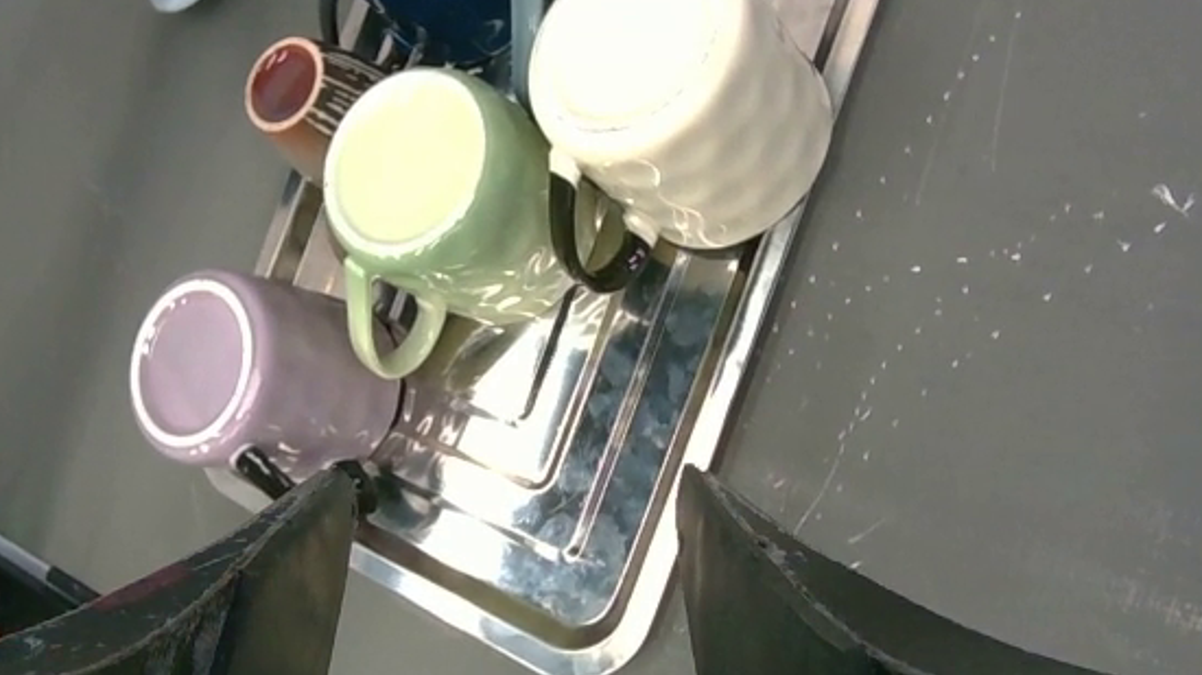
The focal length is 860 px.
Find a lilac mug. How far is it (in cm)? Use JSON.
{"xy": [245, 376], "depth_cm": 33.5}
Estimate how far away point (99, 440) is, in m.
0.494
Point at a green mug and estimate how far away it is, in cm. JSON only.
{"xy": [435, 180], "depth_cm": 30.8}
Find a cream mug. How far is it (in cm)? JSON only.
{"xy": [674, 92], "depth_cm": 26.8}
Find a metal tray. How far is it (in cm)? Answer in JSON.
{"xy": [538, 451], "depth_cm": 37.2}
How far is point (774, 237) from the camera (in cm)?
33.7
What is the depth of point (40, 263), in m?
0.543
